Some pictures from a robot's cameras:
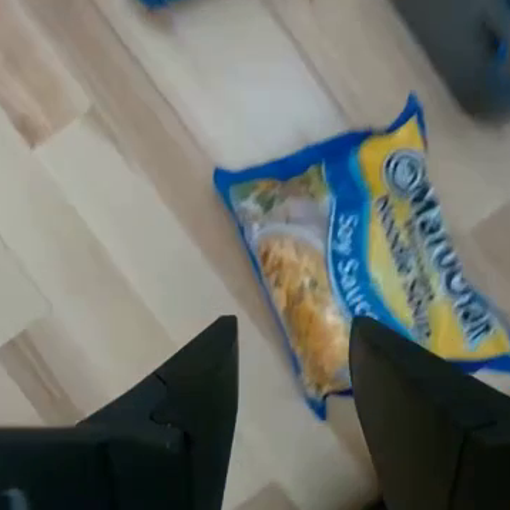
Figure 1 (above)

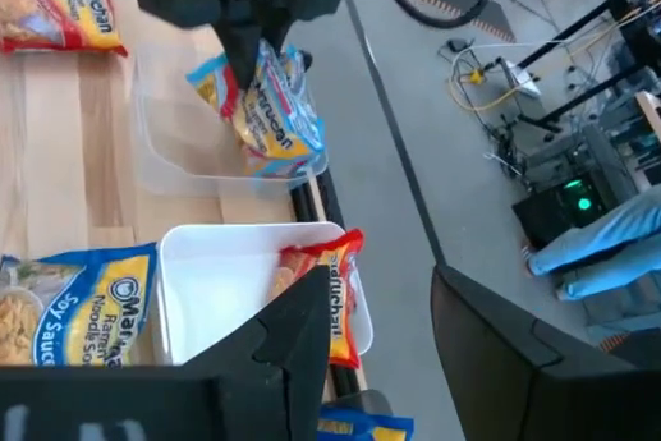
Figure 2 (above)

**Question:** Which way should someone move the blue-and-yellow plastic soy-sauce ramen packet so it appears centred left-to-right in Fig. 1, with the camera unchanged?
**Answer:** left

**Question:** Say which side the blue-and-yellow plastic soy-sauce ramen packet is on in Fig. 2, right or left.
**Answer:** left

